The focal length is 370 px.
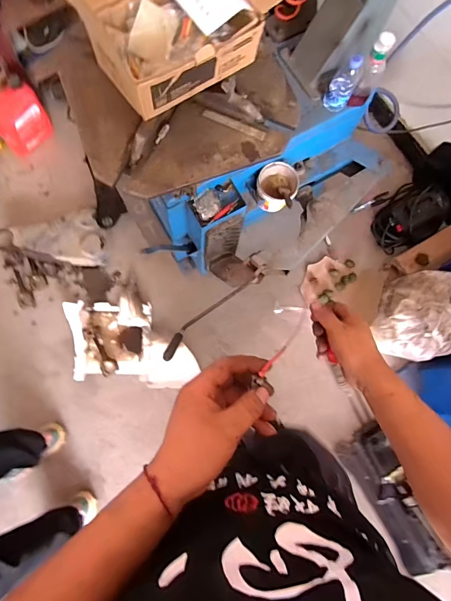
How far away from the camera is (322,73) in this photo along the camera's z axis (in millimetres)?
1077

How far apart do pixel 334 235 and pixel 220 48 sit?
0.985 m

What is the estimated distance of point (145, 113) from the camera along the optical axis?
0.734 meters

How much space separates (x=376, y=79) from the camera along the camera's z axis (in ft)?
3.321

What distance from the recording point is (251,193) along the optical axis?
1.173 metres

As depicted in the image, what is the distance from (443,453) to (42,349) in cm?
136.6

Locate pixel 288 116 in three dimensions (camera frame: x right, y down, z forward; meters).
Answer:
(0.147, -0.433, 0.872)

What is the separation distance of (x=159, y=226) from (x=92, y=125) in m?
0.527

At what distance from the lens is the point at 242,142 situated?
86.5 cm

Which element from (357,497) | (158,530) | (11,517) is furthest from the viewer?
(357,497)

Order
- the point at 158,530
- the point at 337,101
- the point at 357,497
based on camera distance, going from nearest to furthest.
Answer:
the point at 158,530, the point at 337,101, the point at 357,497

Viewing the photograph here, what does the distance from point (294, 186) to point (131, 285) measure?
74.6 cm

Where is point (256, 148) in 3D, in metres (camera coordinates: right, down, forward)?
(0.070, -0.353, 0.854)

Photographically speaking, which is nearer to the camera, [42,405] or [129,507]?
[129,507]

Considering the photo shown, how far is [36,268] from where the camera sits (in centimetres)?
145.5

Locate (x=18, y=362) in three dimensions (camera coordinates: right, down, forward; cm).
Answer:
(-79.4, 23.4, 138.3)

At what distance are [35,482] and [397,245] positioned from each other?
5.395ft

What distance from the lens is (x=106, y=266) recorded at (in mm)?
1490

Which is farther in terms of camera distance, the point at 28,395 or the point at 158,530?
the point at 28,395

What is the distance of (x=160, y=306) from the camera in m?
1.466

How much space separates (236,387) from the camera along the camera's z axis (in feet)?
1.281

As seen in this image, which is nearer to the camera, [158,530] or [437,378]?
[158,530]

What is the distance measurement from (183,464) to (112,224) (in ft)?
4.371
